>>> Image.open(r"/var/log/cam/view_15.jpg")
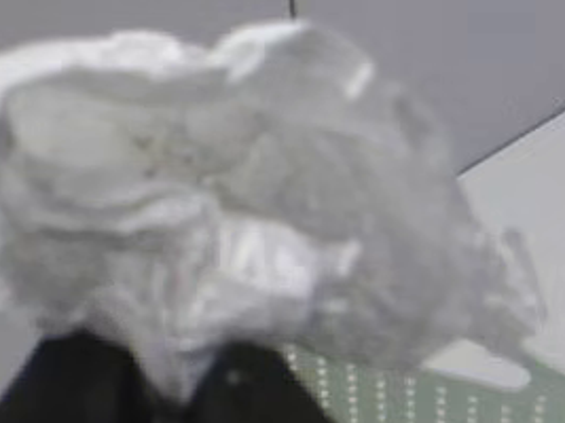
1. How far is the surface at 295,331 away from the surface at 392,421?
322 mm
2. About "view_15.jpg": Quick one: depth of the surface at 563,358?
499 mm
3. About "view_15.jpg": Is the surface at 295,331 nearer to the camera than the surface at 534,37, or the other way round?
the surface at 295,331
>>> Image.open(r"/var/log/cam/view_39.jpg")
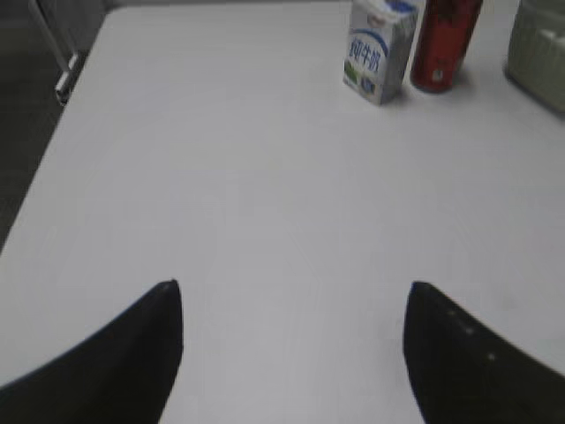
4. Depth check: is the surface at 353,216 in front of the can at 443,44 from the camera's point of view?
yep
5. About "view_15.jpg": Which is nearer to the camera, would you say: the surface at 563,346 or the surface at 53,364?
the surface at 53,364
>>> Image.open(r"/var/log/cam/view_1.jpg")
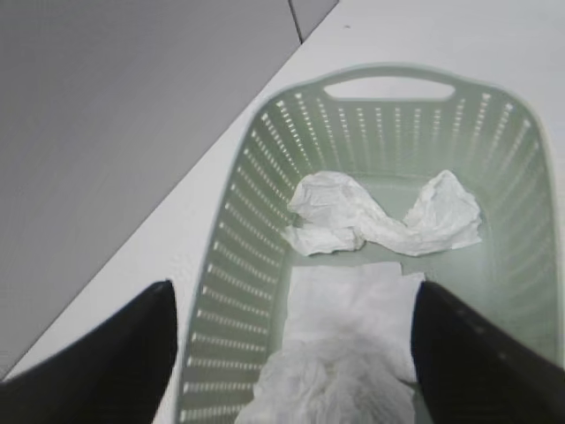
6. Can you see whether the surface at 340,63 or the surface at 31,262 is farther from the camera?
the surface at 340,63
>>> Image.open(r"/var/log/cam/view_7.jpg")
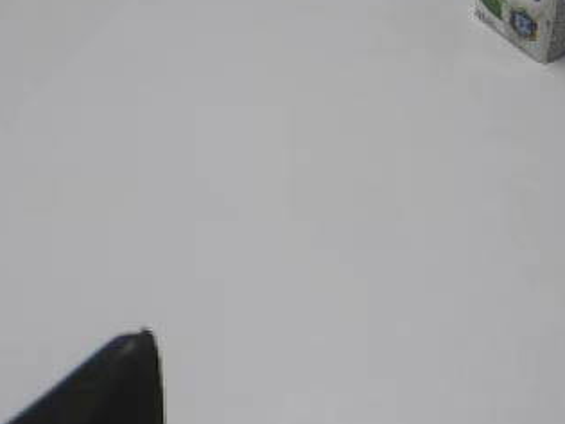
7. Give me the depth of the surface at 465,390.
372 mm
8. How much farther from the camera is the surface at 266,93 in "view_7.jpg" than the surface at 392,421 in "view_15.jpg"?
88 mm
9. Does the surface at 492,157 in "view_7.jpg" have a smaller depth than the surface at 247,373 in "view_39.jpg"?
nope
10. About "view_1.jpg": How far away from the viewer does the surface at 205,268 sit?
227 mm
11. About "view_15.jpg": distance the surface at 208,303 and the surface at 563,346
430 mm
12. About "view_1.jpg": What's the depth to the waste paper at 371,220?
290 mm
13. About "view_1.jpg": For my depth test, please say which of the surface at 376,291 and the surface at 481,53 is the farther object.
the surface at 481,53
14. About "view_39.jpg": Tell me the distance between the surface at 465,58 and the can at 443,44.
92 mm
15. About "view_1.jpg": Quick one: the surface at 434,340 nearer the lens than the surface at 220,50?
yep
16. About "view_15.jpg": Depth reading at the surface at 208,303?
98 mm
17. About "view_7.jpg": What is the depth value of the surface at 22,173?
474 mm
